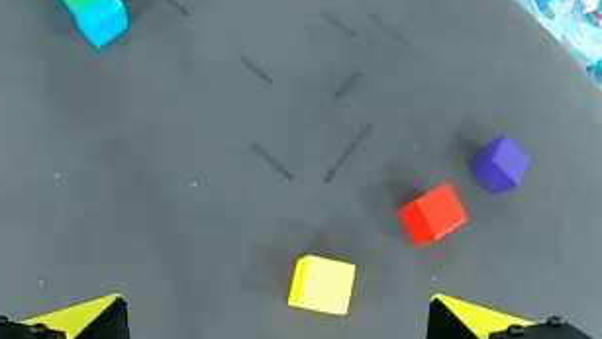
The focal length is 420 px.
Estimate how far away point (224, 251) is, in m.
0.256
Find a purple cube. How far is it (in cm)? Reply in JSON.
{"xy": [497, 161], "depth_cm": 28.3}
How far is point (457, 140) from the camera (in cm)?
32.0
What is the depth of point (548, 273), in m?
0.299
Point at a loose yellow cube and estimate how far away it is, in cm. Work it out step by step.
Location: (320, 287)
Endpoints: (316, 312), (327, 256)
Size in pixels = √((327 - 316)² + (312 - 256)²) = 57 px
True size ≈ 3.4 cm
Distance from the camera = focal length × true size / size in pixels = 420 × 3.4 / 57 = 25.1 cm
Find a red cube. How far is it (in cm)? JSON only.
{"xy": [432, 216], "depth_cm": 25.8}
